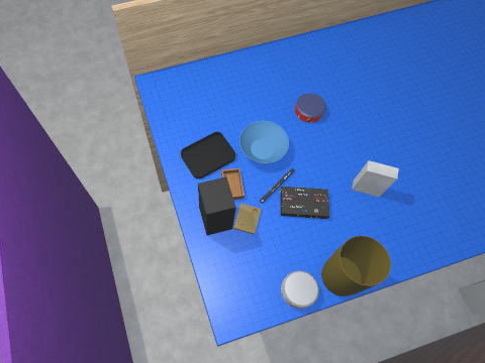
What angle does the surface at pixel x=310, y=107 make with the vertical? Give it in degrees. 90
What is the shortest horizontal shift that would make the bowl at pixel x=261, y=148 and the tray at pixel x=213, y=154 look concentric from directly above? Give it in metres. 0.15
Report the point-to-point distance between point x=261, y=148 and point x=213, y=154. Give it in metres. 0.14
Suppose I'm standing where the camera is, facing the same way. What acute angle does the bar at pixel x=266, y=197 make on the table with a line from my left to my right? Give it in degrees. 47
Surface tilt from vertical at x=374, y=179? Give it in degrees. 0
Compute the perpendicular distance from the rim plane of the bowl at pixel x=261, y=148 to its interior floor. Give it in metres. 0.04
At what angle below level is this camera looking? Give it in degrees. 65
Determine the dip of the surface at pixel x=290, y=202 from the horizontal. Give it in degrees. 0
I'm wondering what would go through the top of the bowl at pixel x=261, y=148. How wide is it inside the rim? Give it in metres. 0.13
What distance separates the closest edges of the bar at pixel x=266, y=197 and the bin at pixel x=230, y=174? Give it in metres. 0.04
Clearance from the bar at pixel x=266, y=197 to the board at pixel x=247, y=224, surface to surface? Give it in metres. 0.02
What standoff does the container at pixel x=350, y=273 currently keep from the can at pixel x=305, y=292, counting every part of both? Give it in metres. 0.02
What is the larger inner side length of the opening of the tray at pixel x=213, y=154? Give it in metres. 0.13
